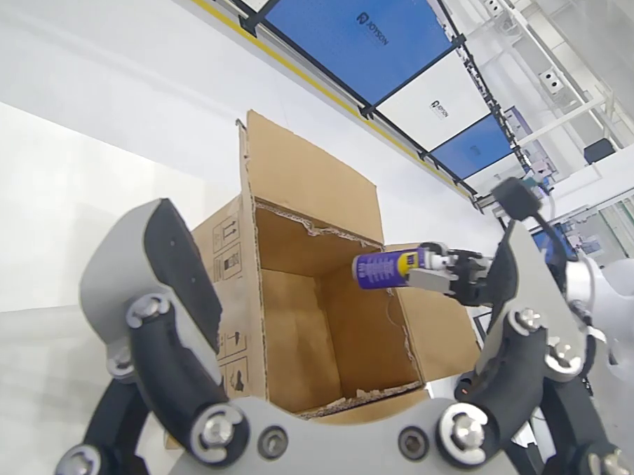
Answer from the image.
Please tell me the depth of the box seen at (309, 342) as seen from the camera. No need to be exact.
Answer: 56 cm
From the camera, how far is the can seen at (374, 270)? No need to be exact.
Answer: 41 cm
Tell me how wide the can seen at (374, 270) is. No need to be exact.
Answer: 4 cm
